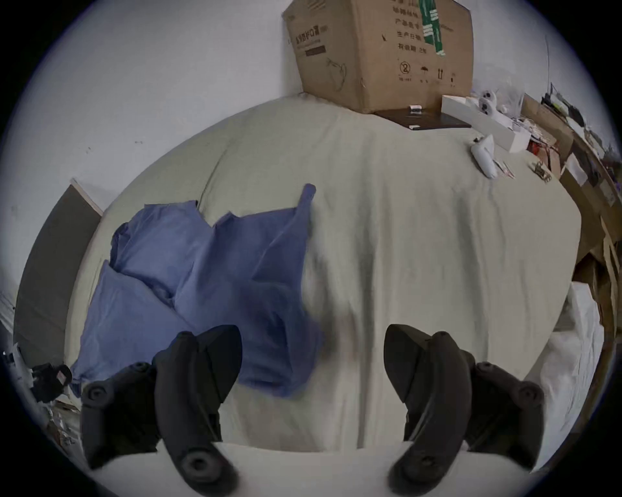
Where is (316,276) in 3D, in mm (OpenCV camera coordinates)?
(6, 26, 172)

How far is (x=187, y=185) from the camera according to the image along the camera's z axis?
0.351 m

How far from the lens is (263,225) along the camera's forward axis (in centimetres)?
21.7

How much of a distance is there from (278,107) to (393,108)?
436mm

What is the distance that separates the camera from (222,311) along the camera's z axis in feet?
0.534

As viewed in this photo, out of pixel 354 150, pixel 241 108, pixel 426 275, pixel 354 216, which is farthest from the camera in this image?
pixel 241 108

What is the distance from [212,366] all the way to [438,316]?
0.548 ft

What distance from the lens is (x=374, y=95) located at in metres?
0.366

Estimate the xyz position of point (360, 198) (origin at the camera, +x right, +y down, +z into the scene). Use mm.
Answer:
(61, -62, 217)

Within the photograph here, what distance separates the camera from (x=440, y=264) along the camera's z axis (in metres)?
0.151

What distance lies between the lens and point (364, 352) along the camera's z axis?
0.417 feet

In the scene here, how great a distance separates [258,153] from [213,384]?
1.289ft

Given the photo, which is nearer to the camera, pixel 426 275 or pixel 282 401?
pixel 282 401

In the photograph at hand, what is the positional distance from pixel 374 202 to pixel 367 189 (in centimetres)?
2.6

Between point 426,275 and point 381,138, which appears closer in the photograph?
point 426,275

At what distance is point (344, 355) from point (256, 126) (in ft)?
2.010

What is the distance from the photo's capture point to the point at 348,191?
22.8 centimetres

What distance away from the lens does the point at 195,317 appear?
16.3cm

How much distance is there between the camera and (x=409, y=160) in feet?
0.810

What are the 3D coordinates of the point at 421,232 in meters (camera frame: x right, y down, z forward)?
(0.118, -0.018, 0.175)

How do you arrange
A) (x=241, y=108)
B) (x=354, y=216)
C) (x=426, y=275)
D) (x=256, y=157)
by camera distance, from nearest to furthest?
(x=426, y=275) < (x=354, y=216) < (x=256, y=157) < (x=241, y=108)

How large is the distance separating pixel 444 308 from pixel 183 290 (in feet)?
0.913
